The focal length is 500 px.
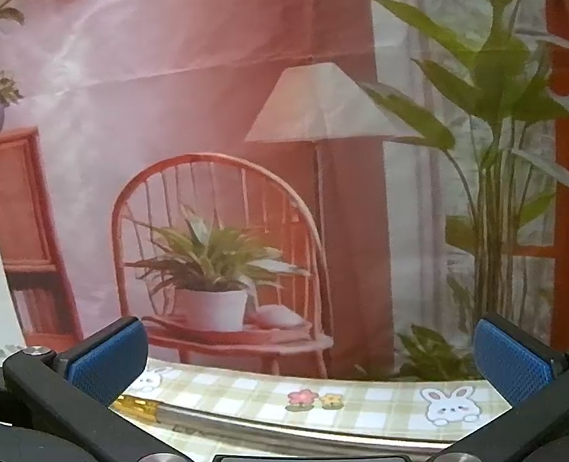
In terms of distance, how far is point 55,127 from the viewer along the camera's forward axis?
90.8 cm

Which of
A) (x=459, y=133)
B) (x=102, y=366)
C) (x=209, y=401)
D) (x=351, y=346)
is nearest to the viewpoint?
(x=102, y=366)

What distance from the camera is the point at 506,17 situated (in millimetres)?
671

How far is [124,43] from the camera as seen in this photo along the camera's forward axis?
831 mm

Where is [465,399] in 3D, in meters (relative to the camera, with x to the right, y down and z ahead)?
(0.236, 0.226, 0.611)

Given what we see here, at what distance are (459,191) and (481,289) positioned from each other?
6.94 inches

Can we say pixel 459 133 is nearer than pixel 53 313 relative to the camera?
Yes

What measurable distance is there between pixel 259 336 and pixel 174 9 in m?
0.61

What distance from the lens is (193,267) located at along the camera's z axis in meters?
0.92

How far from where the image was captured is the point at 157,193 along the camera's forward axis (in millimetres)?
894

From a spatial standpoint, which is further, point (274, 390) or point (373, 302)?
point (373, 302)

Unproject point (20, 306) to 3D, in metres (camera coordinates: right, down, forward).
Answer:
(-0.618, 0.182, 1.056)

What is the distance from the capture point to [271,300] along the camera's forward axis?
2.977 ft

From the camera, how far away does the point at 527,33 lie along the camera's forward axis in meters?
0.67

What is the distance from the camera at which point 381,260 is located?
0.84 metres

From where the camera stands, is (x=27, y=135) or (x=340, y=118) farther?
(x=27, y=135)

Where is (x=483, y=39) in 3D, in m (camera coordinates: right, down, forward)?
(0.305, -0.294, 0.692)

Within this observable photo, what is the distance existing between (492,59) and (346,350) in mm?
565

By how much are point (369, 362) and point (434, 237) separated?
26.8cm

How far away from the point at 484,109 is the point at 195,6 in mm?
506

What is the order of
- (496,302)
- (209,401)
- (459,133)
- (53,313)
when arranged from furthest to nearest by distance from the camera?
(53,313) > (496,302) > (459,133) > (209,401)

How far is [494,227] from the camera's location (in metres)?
0.77

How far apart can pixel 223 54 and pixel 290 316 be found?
0.47 m
